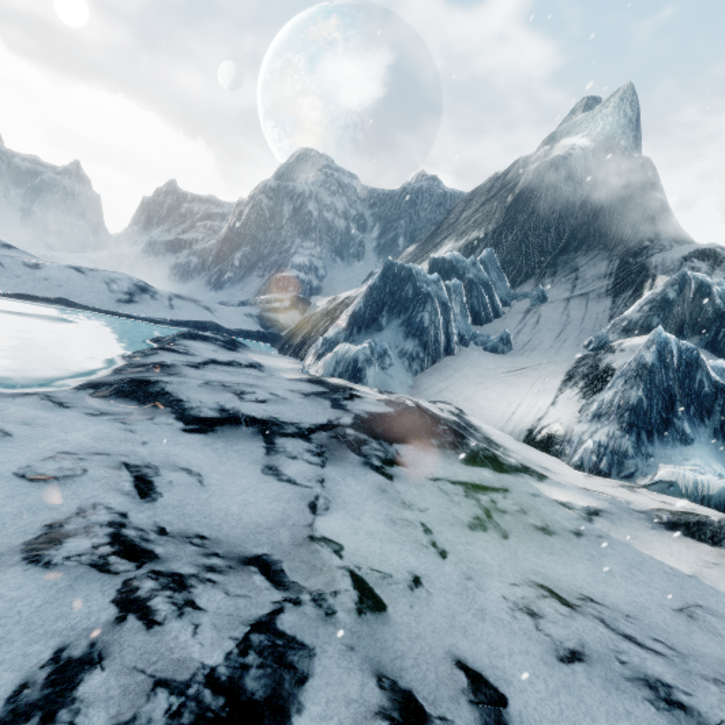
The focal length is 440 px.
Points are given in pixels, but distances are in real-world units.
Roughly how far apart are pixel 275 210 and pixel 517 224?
42.3 metres

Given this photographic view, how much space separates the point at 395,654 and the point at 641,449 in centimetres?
1493

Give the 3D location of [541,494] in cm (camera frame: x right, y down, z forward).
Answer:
(430, 317, 1075)

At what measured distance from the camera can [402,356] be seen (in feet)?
77.0

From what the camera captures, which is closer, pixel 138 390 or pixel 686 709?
pixel 686 709

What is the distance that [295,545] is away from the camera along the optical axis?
226 inches

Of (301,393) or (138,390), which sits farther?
(301,393)

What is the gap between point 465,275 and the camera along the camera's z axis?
33074mm

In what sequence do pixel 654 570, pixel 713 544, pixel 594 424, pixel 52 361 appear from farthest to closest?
pixel 594 424
pixel 52 361
pixel 713 544
pixel 654 570

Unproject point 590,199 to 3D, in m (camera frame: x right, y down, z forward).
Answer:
(20.80, -14.92, 40.91)

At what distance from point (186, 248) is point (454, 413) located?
224 ft

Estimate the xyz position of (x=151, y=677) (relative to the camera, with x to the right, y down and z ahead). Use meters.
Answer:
(-1.47, 2.19, 2.97)

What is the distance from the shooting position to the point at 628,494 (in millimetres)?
12736

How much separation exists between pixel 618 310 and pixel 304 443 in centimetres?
2818

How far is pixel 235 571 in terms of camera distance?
4619 mm

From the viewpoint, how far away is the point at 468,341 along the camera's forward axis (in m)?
27.5

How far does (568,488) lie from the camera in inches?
457

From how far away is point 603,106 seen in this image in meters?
48.5

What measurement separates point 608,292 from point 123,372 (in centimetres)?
3217

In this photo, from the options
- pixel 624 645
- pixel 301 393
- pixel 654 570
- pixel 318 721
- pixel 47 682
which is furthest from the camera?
pixel 301 393

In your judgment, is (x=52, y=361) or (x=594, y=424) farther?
(x=594, y=424)

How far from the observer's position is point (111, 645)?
317 cm

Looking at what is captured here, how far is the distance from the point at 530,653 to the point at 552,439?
13.3 m
